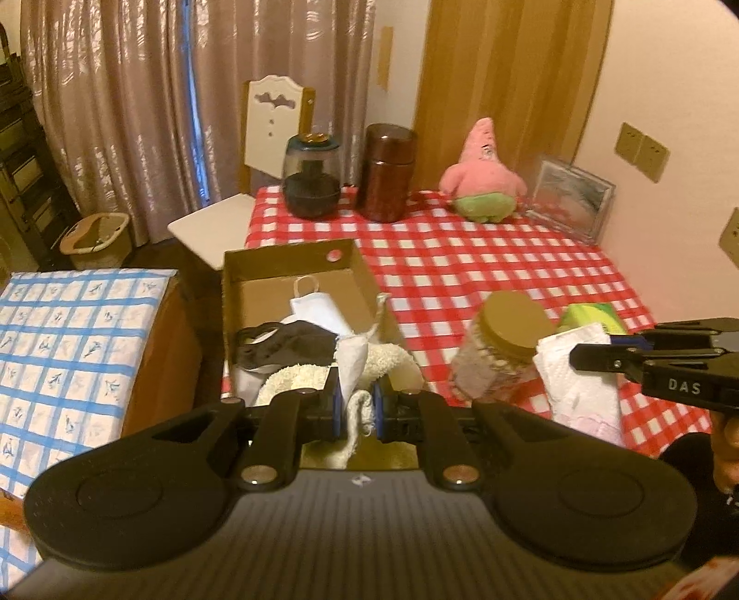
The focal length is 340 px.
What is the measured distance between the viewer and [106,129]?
1242mm

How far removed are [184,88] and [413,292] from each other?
1430 mm

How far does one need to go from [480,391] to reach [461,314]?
0.587 ft

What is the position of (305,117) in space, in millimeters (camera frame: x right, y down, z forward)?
(-184, -597, 1055)

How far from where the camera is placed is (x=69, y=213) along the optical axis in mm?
1480

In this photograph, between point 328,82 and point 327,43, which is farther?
point 328,82

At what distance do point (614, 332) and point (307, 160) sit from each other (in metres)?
0.620

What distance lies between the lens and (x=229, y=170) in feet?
5.202

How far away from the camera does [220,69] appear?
121.8 centimetres

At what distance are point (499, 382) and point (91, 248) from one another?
1.829 metres

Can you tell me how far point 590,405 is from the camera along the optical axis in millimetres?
189

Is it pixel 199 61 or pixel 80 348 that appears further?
pixel 199 61

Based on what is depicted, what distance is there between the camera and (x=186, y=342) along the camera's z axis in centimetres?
108.1

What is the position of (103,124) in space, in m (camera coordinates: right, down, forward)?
(-1.293, -0.850, 1.219)

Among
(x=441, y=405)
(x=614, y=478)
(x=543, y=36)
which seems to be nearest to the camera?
(x=614, y=478)

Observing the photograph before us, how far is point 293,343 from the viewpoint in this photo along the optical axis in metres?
0.387

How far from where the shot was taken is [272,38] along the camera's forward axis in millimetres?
1156

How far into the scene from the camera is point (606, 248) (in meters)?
0.733

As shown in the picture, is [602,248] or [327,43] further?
[327,43]

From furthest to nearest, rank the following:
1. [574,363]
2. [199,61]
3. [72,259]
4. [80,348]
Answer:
[72,259], [199,61], [80,348], [574,363]

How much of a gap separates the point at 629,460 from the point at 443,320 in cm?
49.9

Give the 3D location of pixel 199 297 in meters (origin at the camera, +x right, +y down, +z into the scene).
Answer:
(-0.756, 0.024, 1.505)

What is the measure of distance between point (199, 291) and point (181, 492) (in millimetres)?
1658
